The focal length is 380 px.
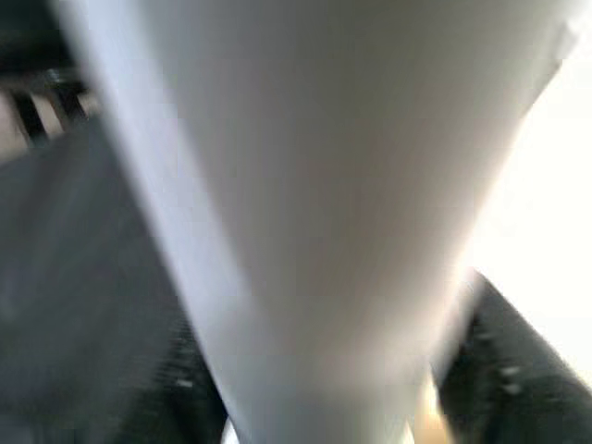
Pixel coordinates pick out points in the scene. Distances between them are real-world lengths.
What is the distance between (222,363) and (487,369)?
4.6 cm

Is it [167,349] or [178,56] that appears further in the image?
[167,349]

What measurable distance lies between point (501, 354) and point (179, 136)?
0.061m

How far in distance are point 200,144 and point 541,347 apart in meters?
0.063

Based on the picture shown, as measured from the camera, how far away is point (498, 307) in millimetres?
68

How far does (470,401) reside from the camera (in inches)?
2.66

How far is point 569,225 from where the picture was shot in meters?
0.222

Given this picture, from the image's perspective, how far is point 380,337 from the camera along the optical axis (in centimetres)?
6.1

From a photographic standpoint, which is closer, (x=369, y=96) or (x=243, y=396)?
(x=369, y=96)

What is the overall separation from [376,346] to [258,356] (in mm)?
20

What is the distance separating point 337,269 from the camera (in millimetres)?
53

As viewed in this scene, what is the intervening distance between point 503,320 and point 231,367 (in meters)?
0.049

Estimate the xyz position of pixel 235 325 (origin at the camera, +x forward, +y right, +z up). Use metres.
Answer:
(0.061, -0.010, -0.017)

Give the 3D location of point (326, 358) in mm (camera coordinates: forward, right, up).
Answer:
(61, 5, -23)

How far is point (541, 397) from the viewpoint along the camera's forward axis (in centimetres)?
5.9

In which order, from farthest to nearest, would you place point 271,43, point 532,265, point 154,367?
point 532,265
point 154,367
point 271,43

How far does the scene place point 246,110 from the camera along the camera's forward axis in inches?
1.73

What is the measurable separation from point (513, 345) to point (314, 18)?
0.060 meters

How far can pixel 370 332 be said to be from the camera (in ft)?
0.198

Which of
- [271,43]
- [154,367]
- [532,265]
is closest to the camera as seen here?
[271,43]

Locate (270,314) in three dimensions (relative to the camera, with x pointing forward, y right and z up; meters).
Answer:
(0.057, -0.004, -0.015)

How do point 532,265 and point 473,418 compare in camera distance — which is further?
point 532,265

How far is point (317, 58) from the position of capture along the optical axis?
40mm
